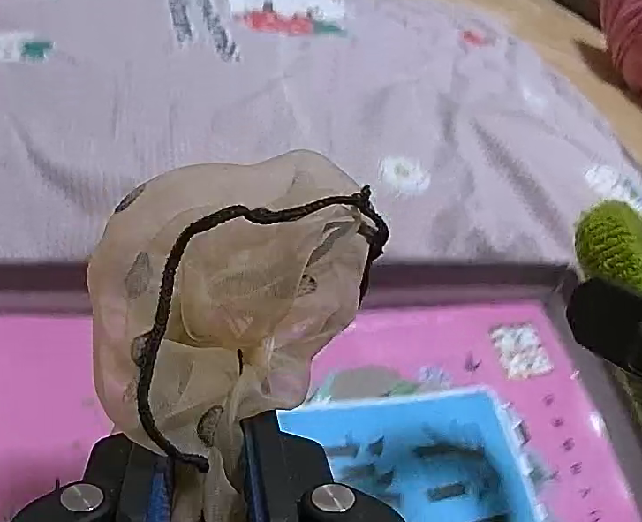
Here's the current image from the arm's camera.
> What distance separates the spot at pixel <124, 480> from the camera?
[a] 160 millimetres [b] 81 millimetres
b
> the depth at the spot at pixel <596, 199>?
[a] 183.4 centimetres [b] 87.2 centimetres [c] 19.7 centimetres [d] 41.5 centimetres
d
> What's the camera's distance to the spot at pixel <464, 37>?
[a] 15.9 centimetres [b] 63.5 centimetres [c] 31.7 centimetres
b
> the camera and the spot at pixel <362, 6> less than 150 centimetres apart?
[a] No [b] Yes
b
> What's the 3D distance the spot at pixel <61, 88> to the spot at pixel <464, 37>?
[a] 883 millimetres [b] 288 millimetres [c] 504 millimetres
c
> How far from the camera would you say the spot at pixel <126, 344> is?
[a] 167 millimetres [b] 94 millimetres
b
